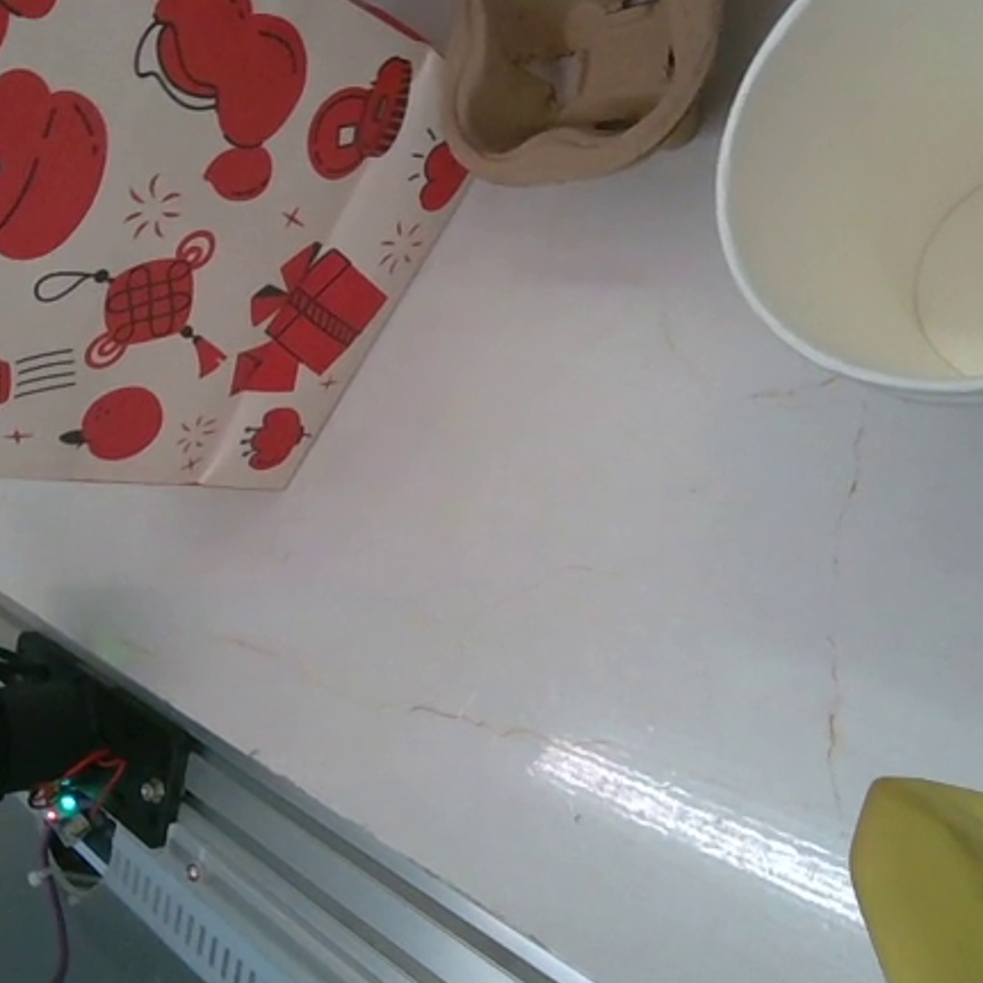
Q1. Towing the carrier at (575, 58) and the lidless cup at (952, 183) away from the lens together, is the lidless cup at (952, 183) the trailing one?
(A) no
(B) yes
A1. (B)

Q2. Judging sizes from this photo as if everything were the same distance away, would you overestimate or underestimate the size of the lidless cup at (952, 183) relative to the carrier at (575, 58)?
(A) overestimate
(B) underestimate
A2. (A)

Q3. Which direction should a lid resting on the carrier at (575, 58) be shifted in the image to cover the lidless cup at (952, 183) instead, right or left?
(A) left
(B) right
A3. (B)

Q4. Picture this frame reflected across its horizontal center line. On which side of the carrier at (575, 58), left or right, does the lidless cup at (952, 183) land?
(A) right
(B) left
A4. (A)

